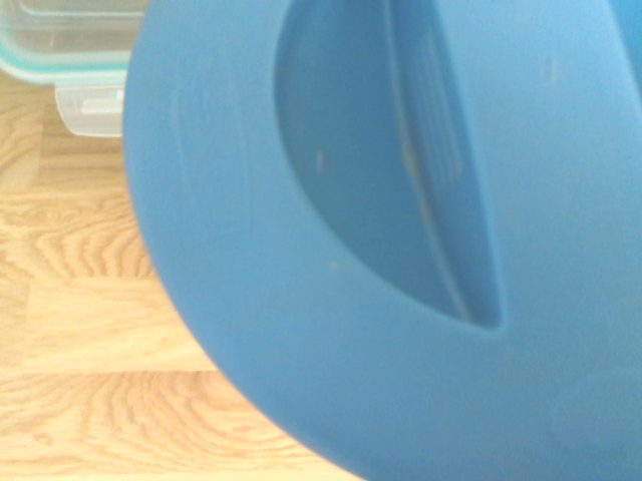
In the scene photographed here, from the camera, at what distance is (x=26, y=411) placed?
0.314 meters

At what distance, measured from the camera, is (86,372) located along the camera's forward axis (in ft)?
1.049

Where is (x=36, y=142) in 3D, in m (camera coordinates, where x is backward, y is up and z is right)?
(-0.346, 0.052, -0.161)

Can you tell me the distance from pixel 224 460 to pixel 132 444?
0.155 ft

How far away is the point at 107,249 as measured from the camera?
0.335m

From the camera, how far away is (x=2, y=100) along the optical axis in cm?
35.1

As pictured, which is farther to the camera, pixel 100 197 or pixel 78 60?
pixel 100 197

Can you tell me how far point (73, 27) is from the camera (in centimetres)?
31.1

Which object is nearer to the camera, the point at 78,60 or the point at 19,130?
the point at 78,60

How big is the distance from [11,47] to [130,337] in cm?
15.3

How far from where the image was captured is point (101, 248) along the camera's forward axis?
0.335 metres

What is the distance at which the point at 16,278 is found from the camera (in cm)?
32.9

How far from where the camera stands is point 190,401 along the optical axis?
31.9 centimetres

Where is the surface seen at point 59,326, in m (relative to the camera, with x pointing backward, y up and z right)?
(-0.324, -0.048, -0.139)

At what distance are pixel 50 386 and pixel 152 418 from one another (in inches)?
2.18

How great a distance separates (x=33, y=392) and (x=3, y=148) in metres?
0.136

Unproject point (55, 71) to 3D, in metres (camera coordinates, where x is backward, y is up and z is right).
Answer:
(-0.281, 0.075, -0.122)

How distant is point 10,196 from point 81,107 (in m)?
0.084

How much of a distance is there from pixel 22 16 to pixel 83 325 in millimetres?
160

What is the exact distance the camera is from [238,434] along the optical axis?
317 mm
